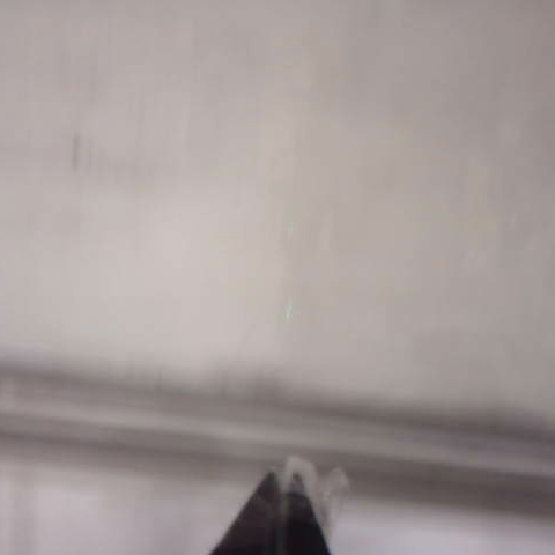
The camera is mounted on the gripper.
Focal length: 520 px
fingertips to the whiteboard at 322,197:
31.2 cm
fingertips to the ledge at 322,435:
36.1 cm
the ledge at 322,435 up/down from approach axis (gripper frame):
down: 25.1 cm
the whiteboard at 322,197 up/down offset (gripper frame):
down: 5.7 cm
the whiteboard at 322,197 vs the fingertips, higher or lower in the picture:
higher
